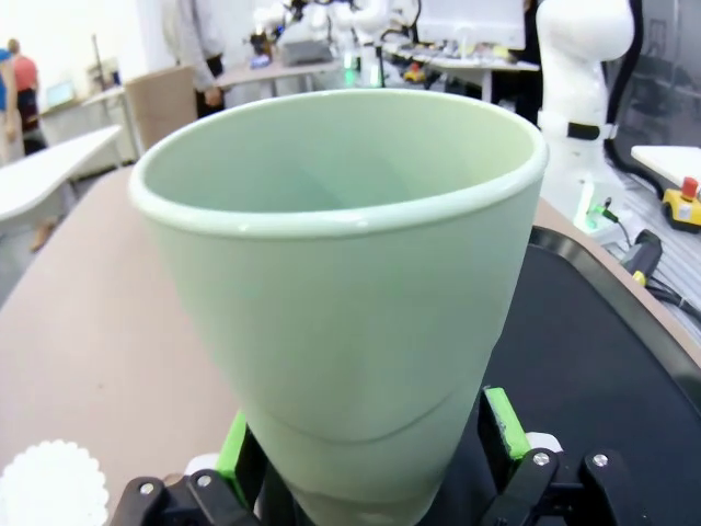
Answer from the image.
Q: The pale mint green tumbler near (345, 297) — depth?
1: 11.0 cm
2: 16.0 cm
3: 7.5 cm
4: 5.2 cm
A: 4
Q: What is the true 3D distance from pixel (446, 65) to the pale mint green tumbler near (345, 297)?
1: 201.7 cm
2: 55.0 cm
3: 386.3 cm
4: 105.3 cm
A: 1
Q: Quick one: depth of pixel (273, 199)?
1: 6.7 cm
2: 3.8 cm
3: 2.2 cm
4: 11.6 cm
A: 4
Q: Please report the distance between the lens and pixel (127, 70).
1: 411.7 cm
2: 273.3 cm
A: 2
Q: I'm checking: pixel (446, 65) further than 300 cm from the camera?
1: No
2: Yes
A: 1
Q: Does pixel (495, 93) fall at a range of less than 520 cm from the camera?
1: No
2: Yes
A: 2
